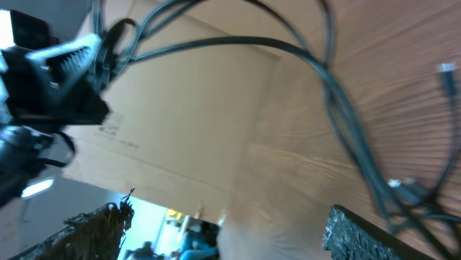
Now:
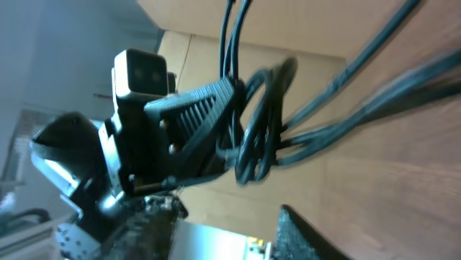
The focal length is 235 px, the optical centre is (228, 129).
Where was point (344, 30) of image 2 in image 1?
[283, 32]
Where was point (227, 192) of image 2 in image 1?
[149, 163]
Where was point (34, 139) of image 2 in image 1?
out of view
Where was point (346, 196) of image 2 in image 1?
[255, 178]
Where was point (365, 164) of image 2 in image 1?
[274, 152]
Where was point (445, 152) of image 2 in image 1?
[324, 149]
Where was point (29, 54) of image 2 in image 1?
out of view
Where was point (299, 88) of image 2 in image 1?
[236, 75]
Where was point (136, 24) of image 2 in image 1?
out of view
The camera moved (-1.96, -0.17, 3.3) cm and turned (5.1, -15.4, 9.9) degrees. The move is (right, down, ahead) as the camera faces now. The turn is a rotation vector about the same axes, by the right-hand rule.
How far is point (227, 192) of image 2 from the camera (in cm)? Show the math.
Same point in image 1: (149, 163)
Lens distortion: small
With the camera's turn undone = (149, 163) rotated by (-5.1, 15.4, -9.9) degrees = (222, 190)
Shift in x = 222 - 227 = -5 px, too small to triangulate
Depth ≈ 94.8 cm
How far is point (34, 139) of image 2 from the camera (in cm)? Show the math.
Same point in image 1: out of view, so can't triangulate
Depth ≈ 20.8 cm
